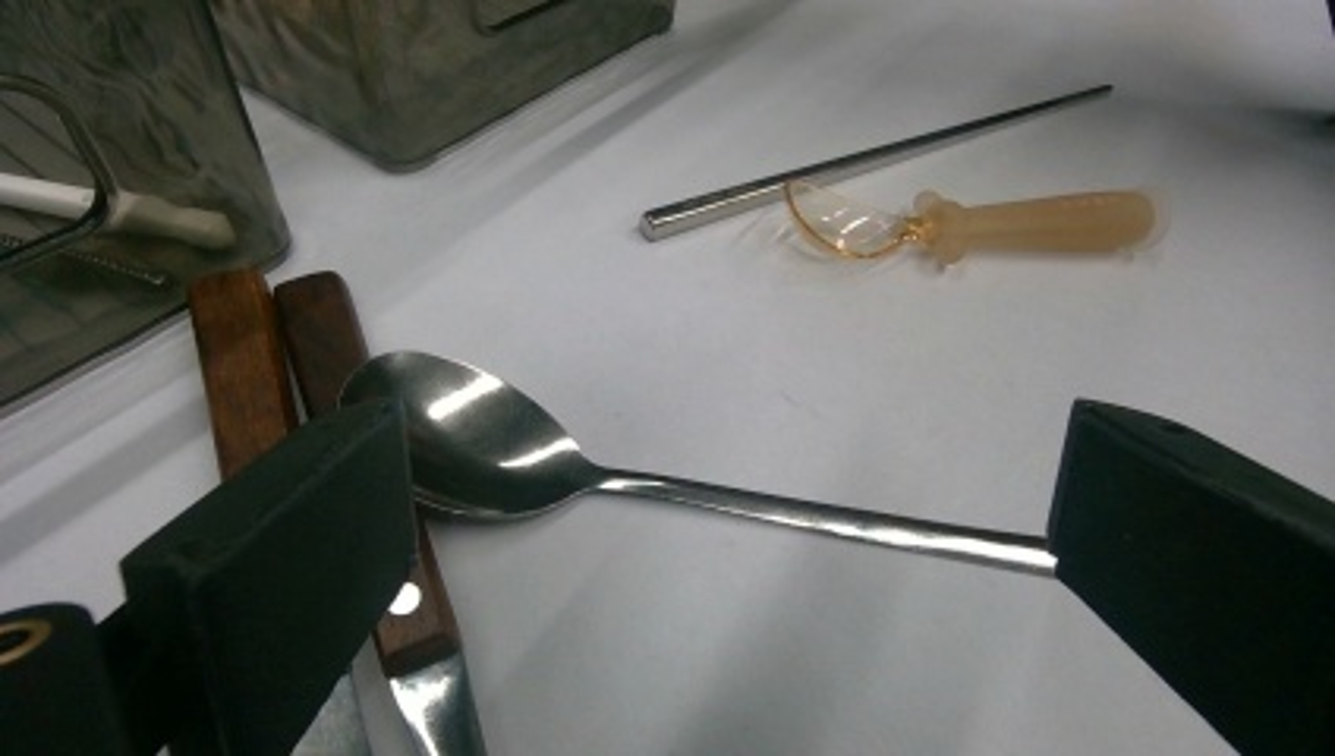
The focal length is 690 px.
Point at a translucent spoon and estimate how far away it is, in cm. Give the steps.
Pixel: (1100, 222)
Endpoints: (793, 219), (1152, 232)
Apparent size = √((1152 − 793)² + (232 − 219)²) = 359 px
Real size ≈ 11.7 cm
Depth = focal length × real size / apparent size = 690 × 11.7 / 359 = 22.5 cm
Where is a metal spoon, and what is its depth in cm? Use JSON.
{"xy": [502, 467], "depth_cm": 13.7}
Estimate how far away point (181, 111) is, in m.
0.14
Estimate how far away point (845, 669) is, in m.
0.13
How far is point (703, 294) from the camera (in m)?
0.19
